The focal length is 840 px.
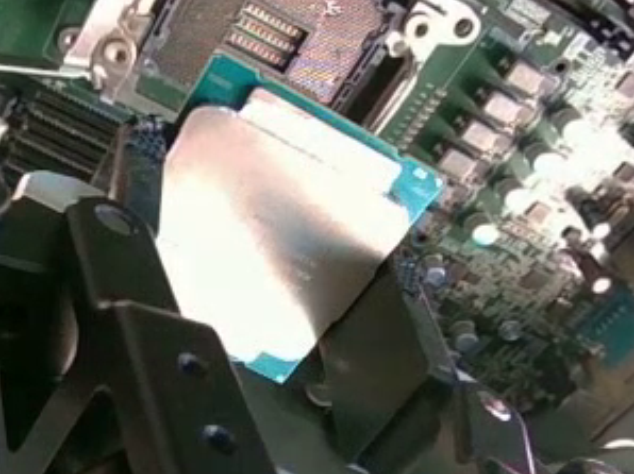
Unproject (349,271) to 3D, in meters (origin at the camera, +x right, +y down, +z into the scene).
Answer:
(0.005, 0.006, 0.154)

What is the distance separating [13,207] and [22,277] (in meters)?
0.012

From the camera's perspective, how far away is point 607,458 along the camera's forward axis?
0.273 meters

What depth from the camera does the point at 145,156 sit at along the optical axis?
0.441 ft

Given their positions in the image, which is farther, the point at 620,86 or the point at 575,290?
the point at 575,290

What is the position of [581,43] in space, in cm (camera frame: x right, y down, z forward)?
(7.3, -5.4, 25.3)

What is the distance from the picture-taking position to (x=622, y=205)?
281mm

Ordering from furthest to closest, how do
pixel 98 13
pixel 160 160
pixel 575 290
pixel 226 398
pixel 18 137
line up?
pixel 575 290, pixel 18 137, pixel 98 13, pixel 160 160, pixel 226 398

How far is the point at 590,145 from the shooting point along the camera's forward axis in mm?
270

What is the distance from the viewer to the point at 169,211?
143 millimetres

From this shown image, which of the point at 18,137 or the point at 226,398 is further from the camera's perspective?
the point at 18,137

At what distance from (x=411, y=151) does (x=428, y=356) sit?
0.460ft

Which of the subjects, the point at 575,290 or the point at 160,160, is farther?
the point at 575,290

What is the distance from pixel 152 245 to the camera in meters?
0.109

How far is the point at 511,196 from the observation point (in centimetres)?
26.9

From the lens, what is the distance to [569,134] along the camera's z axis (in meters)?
0.261

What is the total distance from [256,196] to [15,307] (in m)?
0.052

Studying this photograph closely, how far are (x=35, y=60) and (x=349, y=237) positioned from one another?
13.3 cm

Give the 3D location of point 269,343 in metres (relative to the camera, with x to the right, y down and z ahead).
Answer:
(-0.009, 0.020, 0.157)

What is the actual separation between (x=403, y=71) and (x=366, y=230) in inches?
4.29

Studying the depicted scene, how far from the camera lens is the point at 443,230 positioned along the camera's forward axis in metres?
0.282

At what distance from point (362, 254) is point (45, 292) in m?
0.064

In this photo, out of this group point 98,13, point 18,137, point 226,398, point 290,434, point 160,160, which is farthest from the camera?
point 290,434
